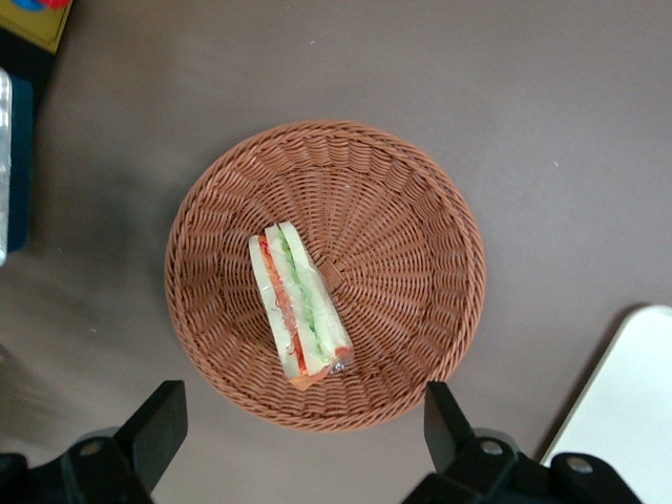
Does the round brown wicker basket stretch wider than 120 mm? Write 1 for yes and 0 for no. 1
What's the spatial distance between the sandwich at column 300, row 305 and the round brown wicker basket at column 420, row 209, in millimetres? 149 mm.
Tell me which of the cream tray and the sandwich sits nearer to the lens. The sandwich.
